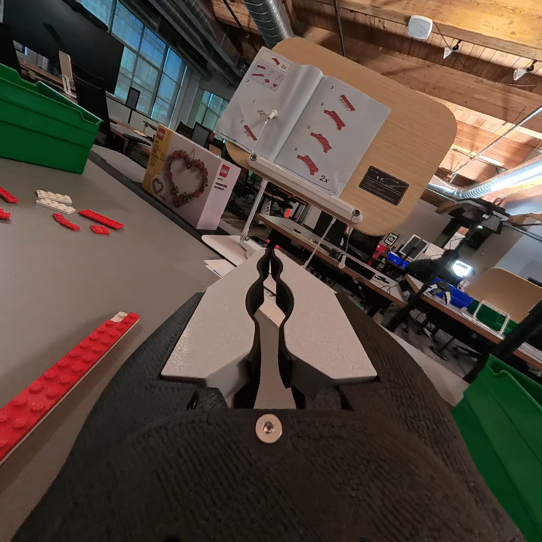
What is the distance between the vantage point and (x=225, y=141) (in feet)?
1.323

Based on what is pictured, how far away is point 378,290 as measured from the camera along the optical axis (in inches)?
56.99

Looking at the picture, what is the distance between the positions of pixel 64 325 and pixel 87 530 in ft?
0.551

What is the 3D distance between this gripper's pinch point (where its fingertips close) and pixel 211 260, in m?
0.227

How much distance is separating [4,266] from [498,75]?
5043 millimetres

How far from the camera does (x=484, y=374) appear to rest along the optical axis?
23.6 centimetres

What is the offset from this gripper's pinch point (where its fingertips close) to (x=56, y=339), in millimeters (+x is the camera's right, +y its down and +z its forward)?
(-140, 59, -4)

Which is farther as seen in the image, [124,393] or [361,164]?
[361,164]

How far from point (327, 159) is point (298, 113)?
93 mm

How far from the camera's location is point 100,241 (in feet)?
0.874

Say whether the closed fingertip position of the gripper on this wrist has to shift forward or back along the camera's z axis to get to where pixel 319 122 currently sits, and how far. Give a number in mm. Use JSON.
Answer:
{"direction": "forward", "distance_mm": 223}

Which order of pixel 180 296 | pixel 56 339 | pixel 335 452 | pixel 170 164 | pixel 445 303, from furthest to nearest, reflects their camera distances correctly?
pixel 445 303, pixel 170 164, pixel 180 296, pixel 56 339, pixel 335 452

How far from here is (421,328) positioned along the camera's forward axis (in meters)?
3.627

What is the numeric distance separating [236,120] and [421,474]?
0.474 meters

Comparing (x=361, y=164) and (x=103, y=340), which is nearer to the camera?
(x=103, y=340)

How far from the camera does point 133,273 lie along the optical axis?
245 mm

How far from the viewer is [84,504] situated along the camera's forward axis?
0.132 feet

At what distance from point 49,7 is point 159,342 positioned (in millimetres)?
6761

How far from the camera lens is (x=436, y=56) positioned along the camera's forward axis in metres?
3.232

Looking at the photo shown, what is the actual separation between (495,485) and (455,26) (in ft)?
12.506

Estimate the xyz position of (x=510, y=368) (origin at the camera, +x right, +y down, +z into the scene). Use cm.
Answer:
(24.4, 10.0, 23.1)

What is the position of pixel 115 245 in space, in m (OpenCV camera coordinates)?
(-0.187, -0.031, 0.273)

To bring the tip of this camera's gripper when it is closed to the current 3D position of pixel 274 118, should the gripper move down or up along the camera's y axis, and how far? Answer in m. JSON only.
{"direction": "up", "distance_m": 0.246}

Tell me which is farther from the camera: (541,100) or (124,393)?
(541,100)

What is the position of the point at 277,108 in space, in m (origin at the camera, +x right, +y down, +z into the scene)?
(0.011, -0.277, 0.388)

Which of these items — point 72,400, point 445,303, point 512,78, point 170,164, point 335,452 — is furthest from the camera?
point 512,78

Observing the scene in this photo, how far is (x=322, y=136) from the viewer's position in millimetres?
375
